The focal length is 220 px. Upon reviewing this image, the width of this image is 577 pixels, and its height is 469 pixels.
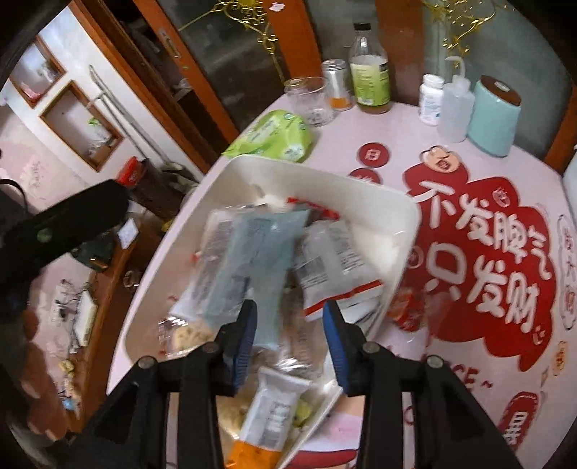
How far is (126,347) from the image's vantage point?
0.686 feet

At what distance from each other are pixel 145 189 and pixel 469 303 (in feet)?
4.458

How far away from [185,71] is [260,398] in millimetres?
932

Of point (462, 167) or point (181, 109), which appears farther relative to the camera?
point (181, 109)

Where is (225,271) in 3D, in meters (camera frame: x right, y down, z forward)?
(-0.064, 0.023, 0.215)

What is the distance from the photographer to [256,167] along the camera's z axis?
0.285 meters

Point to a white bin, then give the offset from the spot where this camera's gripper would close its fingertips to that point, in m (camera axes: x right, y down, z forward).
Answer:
(324,180), offset (0.038, -0.112, 0.104)

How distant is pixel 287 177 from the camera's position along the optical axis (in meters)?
0.267

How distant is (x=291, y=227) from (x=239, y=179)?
12.9 cm

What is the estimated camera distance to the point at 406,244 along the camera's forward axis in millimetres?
183

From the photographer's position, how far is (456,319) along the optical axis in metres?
0.196

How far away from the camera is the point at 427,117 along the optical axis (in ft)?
1.006

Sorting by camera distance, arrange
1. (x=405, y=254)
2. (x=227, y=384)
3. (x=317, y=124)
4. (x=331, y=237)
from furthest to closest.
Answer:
1. (x=317, y=124)
2. (x=331, y=237)
3. (x=405, y=254)
4. (x=227, y=384)

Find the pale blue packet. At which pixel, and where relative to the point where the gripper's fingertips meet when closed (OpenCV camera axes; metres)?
[252,260], offset (-0.037, -0.025, 0.082)

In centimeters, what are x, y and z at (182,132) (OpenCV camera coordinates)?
(-53.6, -57.9, 90.2)

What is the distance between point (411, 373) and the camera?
0.064 meters

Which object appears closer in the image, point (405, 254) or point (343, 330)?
point (343, 330)

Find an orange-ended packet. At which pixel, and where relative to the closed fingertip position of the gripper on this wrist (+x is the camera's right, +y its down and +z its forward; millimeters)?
[271, 414], offset (-18, 115, 30)

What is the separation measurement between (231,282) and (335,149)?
0.285 m

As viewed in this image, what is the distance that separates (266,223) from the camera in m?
0.226
